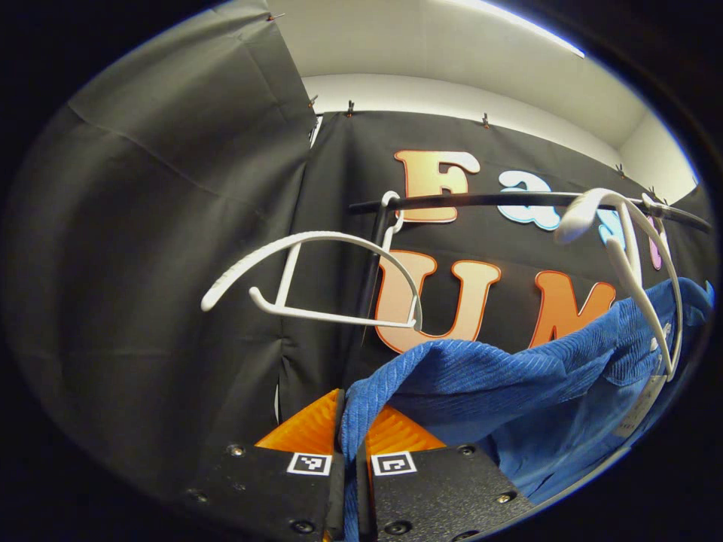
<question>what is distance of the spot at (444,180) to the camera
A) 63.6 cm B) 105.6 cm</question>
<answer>A</answer>
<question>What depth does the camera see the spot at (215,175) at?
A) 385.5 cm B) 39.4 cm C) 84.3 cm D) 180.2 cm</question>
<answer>B</answer>
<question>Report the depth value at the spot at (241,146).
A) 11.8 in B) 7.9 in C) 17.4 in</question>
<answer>C</answer>
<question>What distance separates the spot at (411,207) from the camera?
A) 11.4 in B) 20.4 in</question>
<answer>A</answer>
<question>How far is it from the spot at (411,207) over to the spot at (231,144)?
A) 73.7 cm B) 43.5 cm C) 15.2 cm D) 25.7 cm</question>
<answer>B</answer>
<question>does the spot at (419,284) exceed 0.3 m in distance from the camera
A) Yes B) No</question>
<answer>A</answer>
